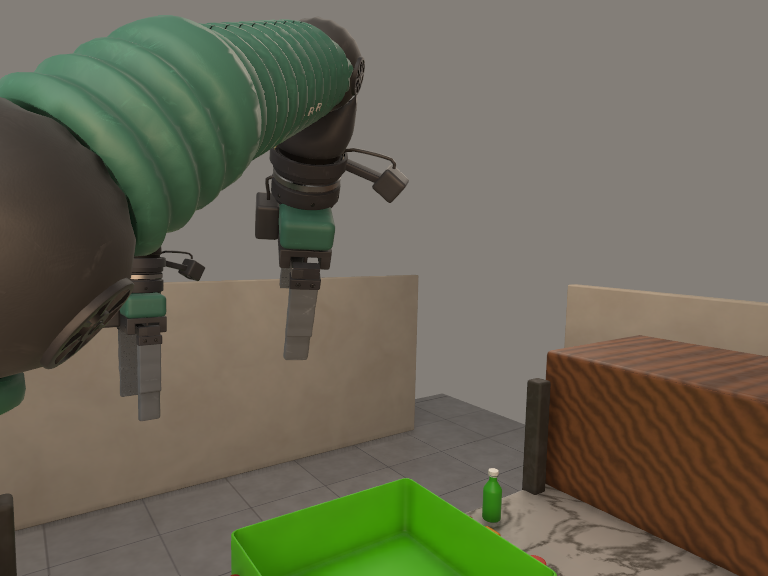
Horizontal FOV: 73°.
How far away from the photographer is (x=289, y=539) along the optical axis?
1.08 metres

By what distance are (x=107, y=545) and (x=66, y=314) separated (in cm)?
309.4

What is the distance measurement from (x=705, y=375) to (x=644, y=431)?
0.20 meters

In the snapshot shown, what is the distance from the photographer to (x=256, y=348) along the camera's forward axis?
11.285 feet

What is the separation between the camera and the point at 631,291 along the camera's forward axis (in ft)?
8.74

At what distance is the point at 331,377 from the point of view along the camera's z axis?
3.80 m

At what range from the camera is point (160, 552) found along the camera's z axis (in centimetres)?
259.1

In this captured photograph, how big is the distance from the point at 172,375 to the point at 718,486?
9.320ft

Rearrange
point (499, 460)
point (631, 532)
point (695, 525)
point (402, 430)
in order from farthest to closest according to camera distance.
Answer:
1. point (402, 430)
2. point (499, 460)
3. point (631, 532)
4. point (695, 525)

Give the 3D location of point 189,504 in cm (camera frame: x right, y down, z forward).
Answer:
(-115.0, 128.0, 305.6)

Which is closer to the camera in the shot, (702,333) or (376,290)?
(702,333)

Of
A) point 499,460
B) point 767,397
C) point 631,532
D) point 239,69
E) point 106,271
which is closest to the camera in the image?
point 106,271

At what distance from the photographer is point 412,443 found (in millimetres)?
4042

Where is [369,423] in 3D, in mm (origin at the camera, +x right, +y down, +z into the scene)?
(-113, 1060, 4044)

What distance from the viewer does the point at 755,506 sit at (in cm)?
109.9

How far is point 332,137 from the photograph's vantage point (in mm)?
431

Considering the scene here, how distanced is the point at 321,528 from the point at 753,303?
2.10 meters

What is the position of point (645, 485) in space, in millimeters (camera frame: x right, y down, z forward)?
(653, 493, 1291)

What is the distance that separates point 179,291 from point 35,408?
3.115 ft

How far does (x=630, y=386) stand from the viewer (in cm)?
131.3

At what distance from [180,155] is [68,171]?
0.04 metres

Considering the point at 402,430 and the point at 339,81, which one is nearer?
the point at 339,81

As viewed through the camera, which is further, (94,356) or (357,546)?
(94,356)
